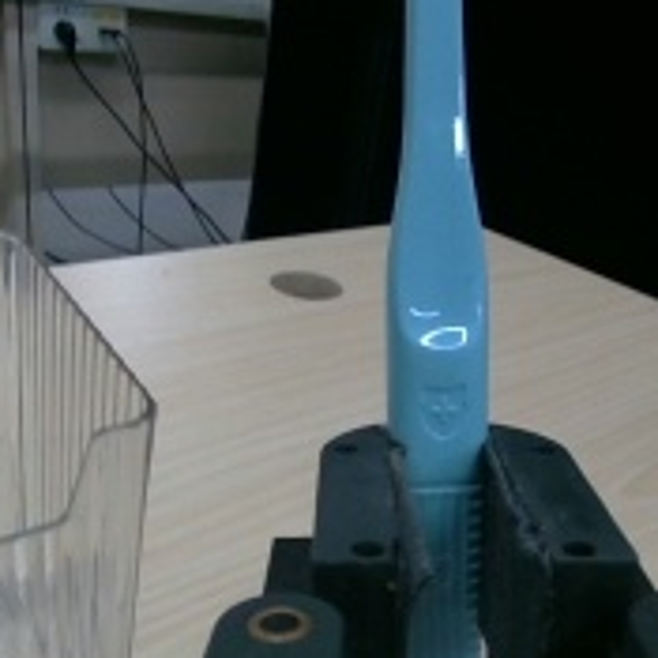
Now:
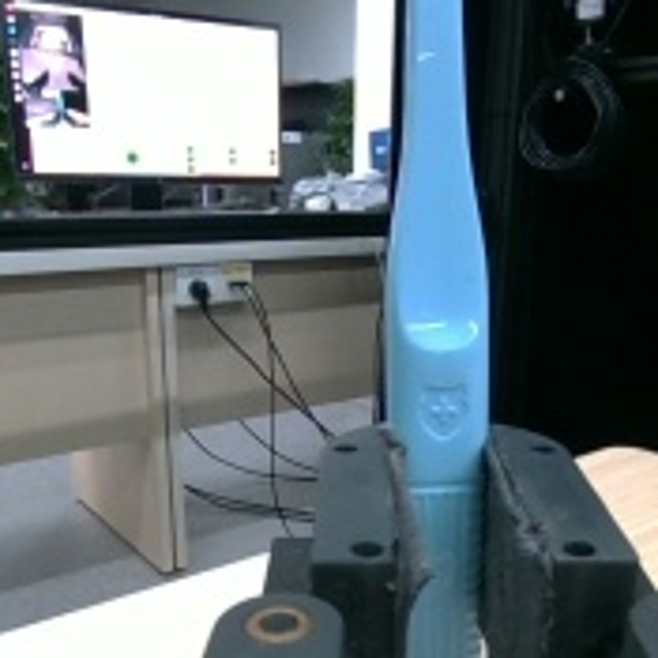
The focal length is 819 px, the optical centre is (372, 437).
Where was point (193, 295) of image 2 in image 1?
[59, 38]
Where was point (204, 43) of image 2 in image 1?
out of view
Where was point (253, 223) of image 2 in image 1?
out of view
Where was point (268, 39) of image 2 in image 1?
out of view
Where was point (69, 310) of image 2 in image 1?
out of view
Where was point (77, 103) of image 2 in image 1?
out of view
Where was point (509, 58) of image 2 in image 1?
out of view
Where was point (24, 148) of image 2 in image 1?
out of view
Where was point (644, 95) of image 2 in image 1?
out of view
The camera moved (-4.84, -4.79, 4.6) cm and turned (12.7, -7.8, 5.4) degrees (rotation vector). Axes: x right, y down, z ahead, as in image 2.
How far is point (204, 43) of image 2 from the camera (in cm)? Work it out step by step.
Same point in image 1: out of view, so can't triangulate
Estimated depth ≈ 173.7 cm
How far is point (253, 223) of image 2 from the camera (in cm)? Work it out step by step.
Same point in image 1: out of view, so can't triangulate
Estimated depth ≈ 119.4 cm
